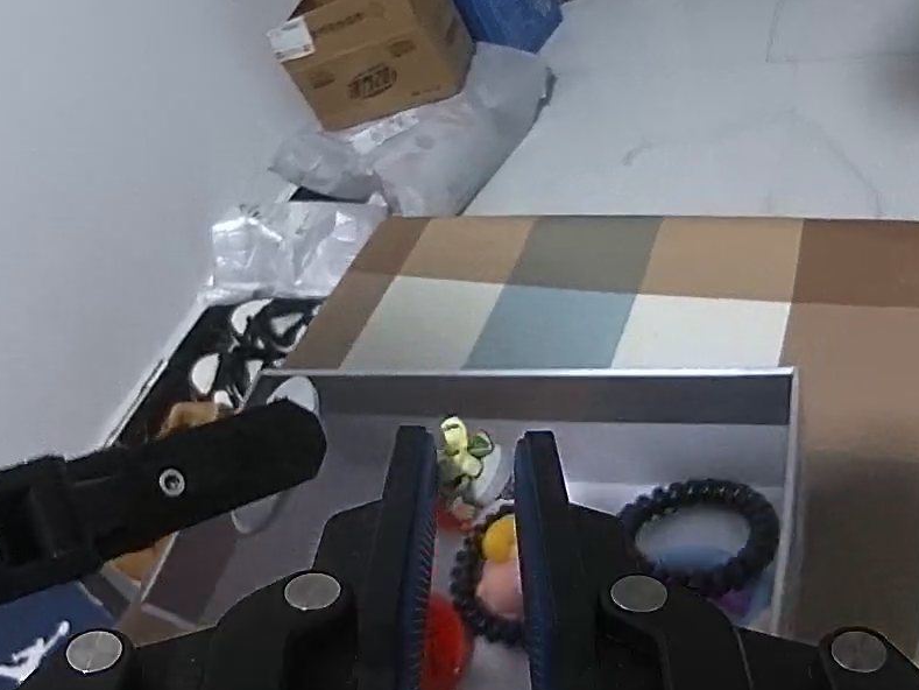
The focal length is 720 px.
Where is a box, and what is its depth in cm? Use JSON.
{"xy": [376, 37], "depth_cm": 105.9}
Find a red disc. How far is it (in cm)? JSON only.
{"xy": [447, 642], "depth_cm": 20.3}
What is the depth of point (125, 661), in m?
0.07
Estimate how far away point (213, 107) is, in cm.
109.2
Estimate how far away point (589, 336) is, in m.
0.28
